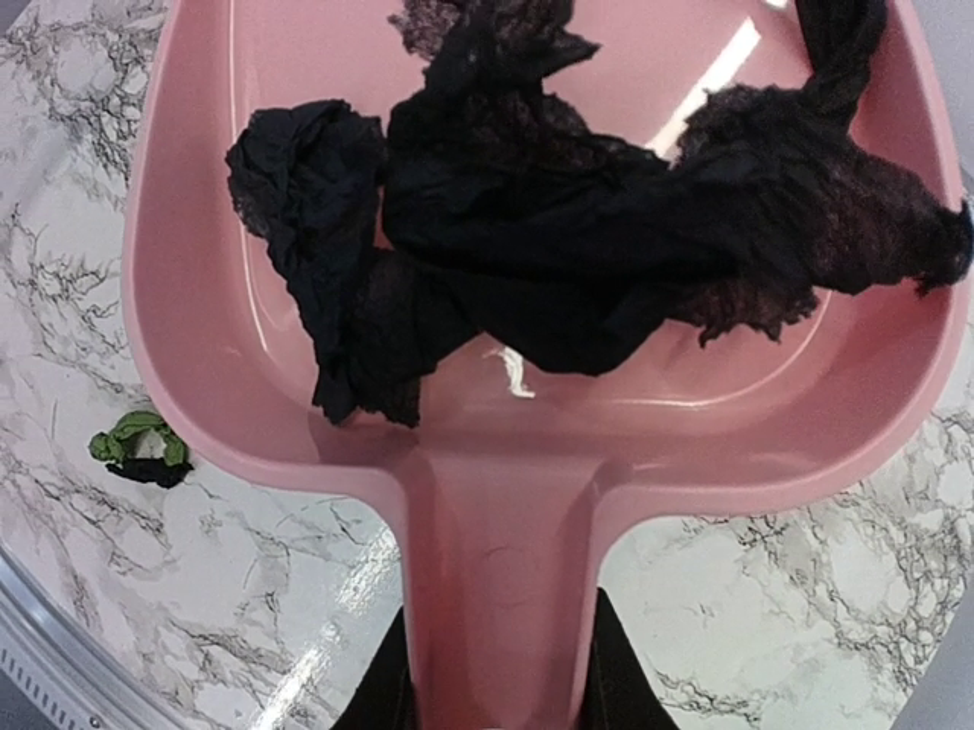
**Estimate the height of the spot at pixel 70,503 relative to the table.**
About 0.000 m

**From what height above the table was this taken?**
About 0.295 m

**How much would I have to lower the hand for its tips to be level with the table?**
About 0.196 m

